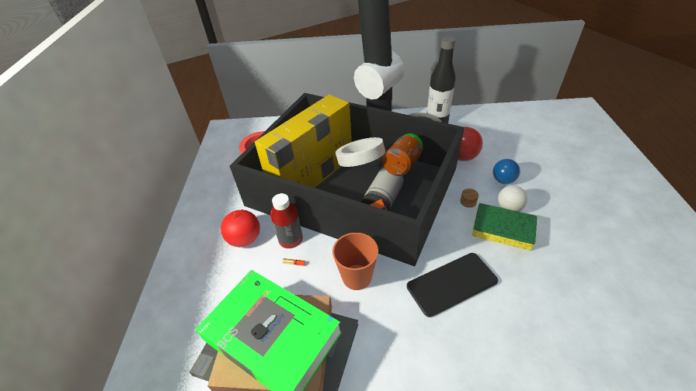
Distance of the phone at (451, 284) from the lens, in cm? A rough figure will do. Leave out the unit. 68
What distance separates the jar at (402, 154) from the camera, in cm? A rough figure will do. Leave out the unit. 75
So how far away from us is the bottle at (443, 82) in this picture, in cm? A rough figure will do. Leave out the unit. 91
Which has more distance from the camera: the point at (419, 188) or the book at (283, 339)? point at (419, 188)
Now find how far the bottle at (443, 82) is from the book at (283, 339). (in cm) A rough figure will do. Leave out the unit. 68
Camera distance of the point at (354, 92), in cm? A rough figure will do. Leave out the unit. 126
